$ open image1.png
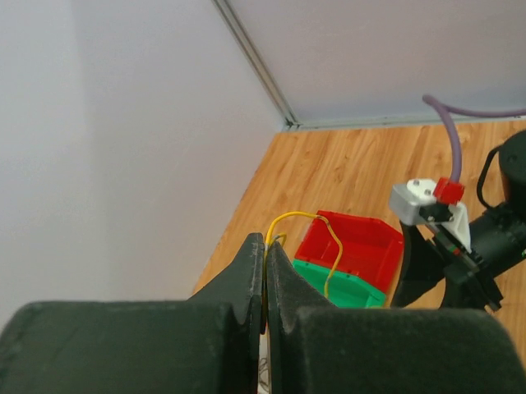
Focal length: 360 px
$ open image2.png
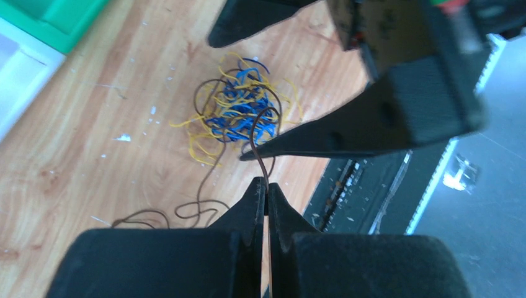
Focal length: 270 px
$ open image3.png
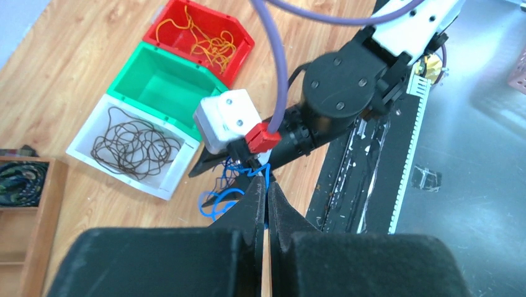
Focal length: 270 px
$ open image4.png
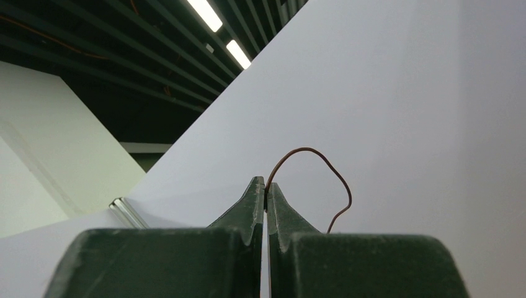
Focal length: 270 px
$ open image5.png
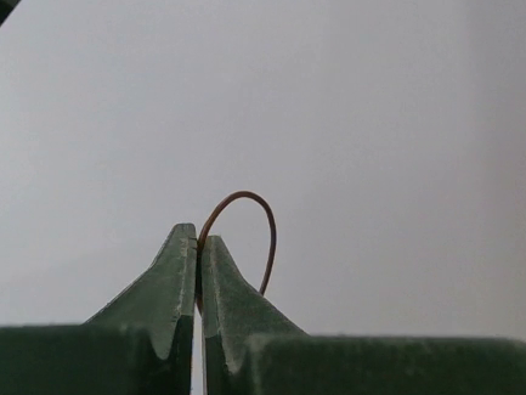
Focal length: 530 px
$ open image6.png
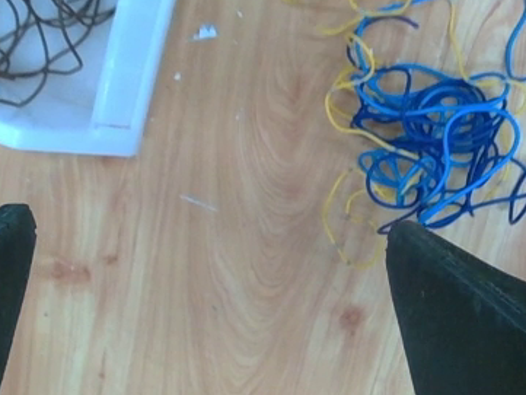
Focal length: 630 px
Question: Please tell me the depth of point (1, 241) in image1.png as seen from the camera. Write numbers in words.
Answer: Five hundred seventy-nine millimetres

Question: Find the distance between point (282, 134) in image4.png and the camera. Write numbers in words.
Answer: Six hundred sixty millimetres

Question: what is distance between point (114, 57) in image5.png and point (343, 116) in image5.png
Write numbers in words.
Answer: Two hundred fifty-five millimetres

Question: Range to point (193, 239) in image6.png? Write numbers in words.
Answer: Three hundred fifty-nine millimetres

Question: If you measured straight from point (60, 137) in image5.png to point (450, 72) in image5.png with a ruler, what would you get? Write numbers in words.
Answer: Four hundred twenty-two millimetres

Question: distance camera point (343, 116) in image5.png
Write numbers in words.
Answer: Five hundred sixty-five millimetres

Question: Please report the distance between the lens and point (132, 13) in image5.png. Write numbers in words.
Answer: Five hundred fifty-one millimetres

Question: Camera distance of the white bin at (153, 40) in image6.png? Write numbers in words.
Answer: Three hundred one millimetres

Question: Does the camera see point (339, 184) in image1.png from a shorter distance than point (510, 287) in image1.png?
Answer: No

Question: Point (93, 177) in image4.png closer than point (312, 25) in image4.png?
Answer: No

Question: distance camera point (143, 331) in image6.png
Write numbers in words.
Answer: Three hundred seventy-nine millimetres

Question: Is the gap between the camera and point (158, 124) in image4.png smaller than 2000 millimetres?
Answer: No

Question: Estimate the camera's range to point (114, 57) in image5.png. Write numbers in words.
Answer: Five hundred fifty-four millimetres

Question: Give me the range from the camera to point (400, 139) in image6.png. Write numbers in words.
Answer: Three hundred twenty millimetres

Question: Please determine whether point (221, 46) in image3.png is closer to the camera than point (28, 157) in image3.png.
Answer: No

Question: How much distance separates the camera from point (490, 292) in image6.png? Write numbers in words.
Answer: One hundred one millimetres

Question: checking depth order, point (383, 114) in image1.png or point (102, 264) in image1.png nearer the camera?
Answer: Point (102, 264) in image1.png

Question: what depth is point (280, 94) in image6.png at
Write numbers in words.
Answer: Three hundred thirty-one millimetres

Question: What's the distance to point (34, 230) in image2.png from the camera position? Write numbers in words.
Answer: Two hundred seventy-four millimetres

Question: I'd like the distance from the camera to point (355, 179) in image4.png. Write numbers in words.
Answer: Six hundred forty millimetres

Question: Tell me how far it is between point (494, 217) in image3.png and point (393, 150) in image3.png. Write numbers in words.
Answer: Two hundred twenty-six millimetres

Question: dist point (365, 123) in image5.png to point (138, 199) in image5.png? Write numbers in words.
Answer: Two hundred fifty-six millimetres

